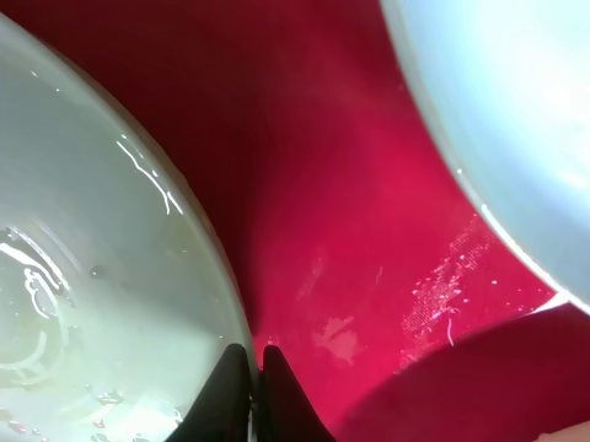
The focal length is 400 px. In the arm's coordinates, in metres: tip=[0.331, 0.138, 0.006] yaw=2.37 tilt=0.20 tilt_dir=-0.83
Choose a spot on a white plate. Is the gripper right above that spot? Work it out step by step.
White plate: at (551, 112)
Spot straight below the gripper: (261, 328)
Error right in the picture ~ 0.052 m
Error up in the picture ~ 0.059 m
Picture right, in the arm's axes = (cos(yaw), sin(yaw)) = (cos(2.37), sin(2.37)) = (-0.717, 0.697)
Picture up, in the arm's axes = (-sin(yaw), cos(yaw)) = (-0.697, -0.717)
Move = error right * picture right + error up * picture up = 0.052 * (-0.717, 0.697) + 0.059 * (-0.697, -0.717) = (-0.078, -0.006) m
New position = tip + move = (0.331, 0.138) + (-0.078, -0.006) = (0.253, 0.132) m
Distance to move = sqrt((-0.078)**2 + (-0.006)**2) = 0.078 m
Lined up (within 0.02 m)? 0.078 >= 0.02, so no
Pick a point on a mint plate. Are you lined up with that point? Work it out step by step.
Mint plate: at (23, 247)
Spot straight below the gripper: (261, 328)
Error right in the picture ~ -0.066 m
Error up in the picture ~ 0.019 m
Picture right, in the arm's axes = (cos(yaw), sin(yaw)) = (cos(2.37), sin(2.37)) = (-0.717, 0.697)
Picture up, in the arm's axes = (-sin(yaw), cos(yaw)) = (-0.697, -0.717)
Move = error right * picture right + error up * picture up = -0.066 * (-0.717, 0.697) + 0.019 * (-0.697, -0.717) = (0.034, -0.060) m
New position = tip + move = (0.331, 0.138) + (0.034, -0.060) = (0.365, 0.078) m
Distance to move = sqrt(0.034**2 + (-0.060)**2) = 0.069 m
Lined up (within 0.02 m)? 0.069 >= 0.02, so no
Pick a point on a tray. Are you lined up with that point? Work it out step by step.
Tray: at (330, 209)
Spot straight below the gripper: (261, 328)
Error right in the picture ~ 0.015 m
Error up in the picture ~ 0.036 m
Picture right, in the arm's axes = (cos(yaw), sin(yaw)) = (cos(2.37), sin(2.37)) = (-0.717, 0.697)
Picture up, in the arm's axes = (-sin(yaw), cos(yaw)) = (-0.697, -0.717)
Move = error right * picture right + error up * picture up = 0.015 * (-0.717, 0.697) + 0.036 * (-0.697, -0.717) = (-0.036, -0.015) m
New position = tip + move = (0.331, 0.138) + (-0.036, -0.015) = (0.295, 0.123) m
Distance to move = sqrt((-0.036)**2 + (-0.015)**2) = 0.039 m
Lined up (within 0.02 m)? 0.039 >= 0.02, so no
